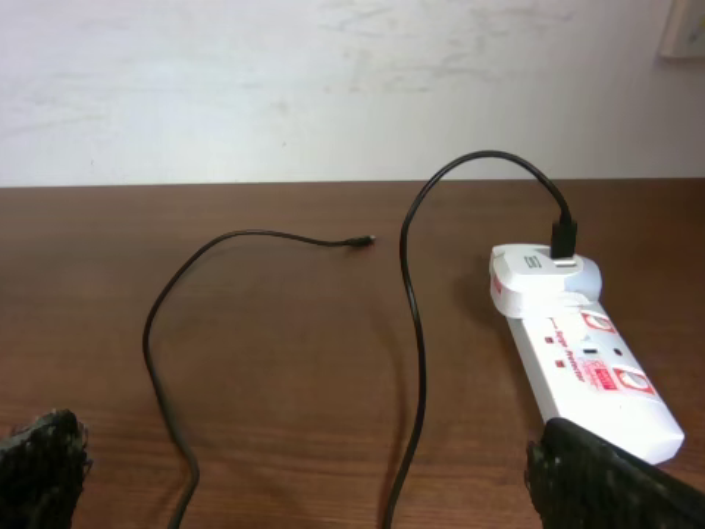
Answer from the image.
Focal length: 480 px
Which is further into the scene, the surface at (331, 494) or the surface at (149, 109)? The surface at (149, 109).
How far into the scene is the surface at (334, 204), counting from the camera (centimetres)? Roughly 56.7 centimeters.
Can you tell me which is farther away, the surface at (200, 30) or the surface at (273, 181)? The surface at (273, 181).
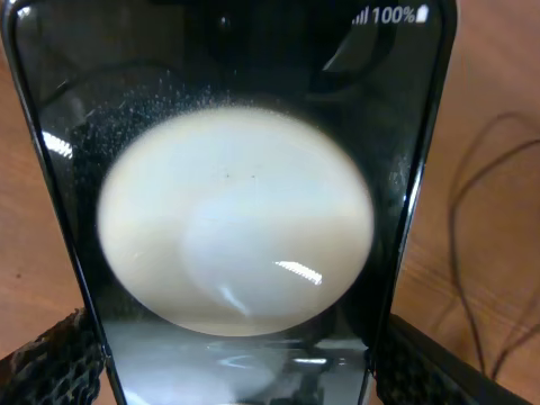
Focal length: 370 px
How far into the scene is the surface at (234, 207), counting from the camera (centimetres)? Roughly 7.8 centimeters.
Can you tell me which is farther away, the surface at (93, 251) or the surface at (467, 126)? The surface at (467, 126).
